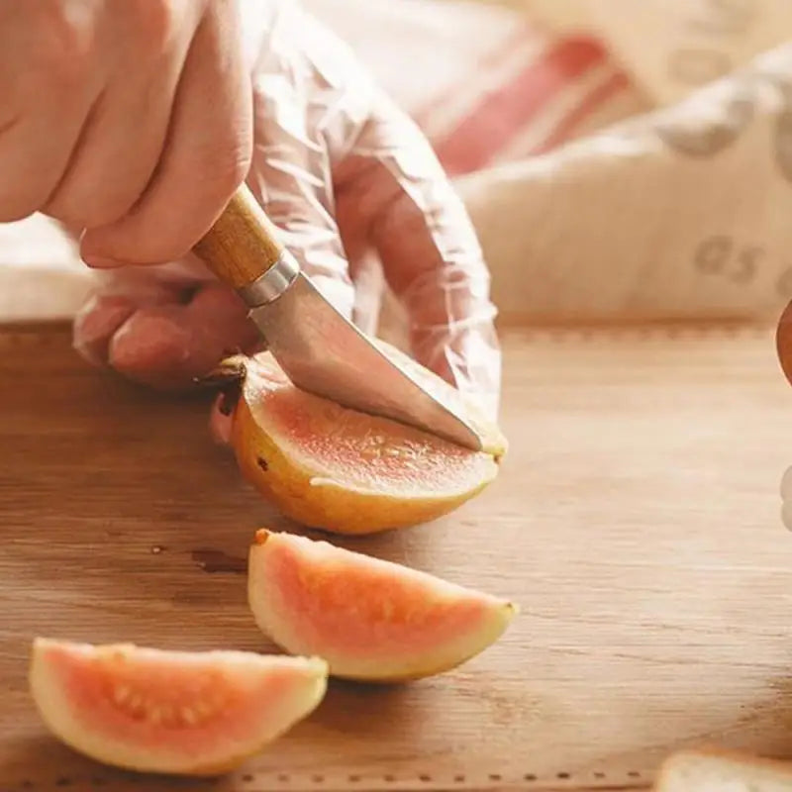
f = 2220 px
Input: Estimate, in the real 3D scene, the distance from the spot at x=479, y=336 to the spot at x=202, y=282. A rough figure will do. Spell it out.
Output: nine centimetres
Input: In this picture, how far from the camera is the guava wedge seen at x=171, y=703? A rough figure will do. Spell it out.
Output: fifty-four centimetres
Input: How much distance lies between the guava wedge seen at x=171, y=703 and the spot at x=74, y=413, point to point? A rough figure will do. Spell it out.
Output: seventeen centimetres
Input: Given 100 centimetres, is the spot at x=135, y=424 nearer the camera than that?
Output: yes
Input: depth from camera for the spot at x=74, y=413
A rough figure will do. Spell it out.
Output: sixty-nine centimetres
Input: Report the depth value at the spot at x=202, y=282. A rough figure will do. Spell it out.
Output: seventy centimetres
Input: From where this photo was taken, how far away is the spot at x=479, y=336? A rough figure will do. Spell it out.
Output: sixty-nine centimetres
